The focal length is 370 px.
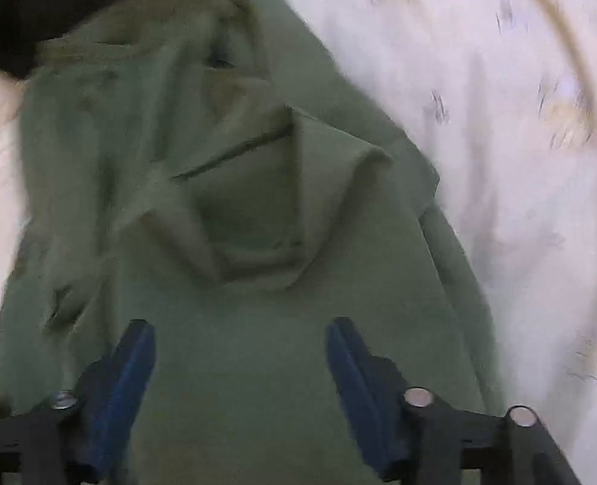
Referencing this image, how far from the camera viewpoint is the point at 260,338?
208 mm

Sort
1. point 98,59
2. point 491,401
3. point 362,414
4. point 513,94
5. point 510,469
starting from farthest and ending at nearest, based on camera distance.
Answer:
1. point 98,59
2. point 513,94
3. point 491,401
4. point 362,414
5. point 510,469

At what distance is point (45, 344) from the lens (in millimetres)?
277

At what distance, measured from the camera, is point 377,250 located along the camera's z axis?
0.195 metres

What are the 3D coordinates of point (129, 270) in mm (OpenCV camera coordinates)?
(-106, 18, 217)

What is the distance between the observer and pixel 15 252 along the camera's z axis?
12.80 inches

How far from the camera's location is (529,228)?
182mm

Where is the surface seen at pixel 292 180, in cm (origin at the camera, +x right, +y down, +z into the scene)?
(-0.4, -3.8, 22.7)

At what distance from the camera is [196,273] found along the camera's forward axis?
22.4cm

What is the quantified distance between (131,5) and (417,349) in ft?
1.458

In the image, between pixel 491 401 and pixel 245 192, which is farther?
pixel 245 192

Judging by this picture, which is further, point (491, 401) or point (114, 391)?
point (491, 401)

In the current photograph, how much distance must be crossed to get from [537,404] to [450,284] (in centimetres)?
8.4

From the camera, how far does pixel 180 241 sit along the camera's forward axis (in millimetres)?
220

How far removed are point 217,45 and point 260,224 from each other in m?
0.174

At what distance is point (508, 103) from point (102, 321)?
12.20 inches

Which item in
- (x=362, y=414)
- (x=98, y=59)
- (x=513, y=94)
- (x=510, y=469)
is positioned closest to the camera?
(x=510, y=469)

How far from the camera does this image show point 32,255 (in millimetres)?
318

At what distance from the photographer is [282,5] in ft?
0.825

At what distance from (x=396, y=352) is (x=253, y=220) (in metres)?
0.116

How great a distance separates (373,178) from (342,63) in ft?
0.372

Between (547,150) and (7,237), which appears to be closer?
(547,150)

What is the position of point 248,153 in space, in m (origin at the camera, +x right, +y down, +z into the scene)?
(-0.031, -0.056, 0.229)
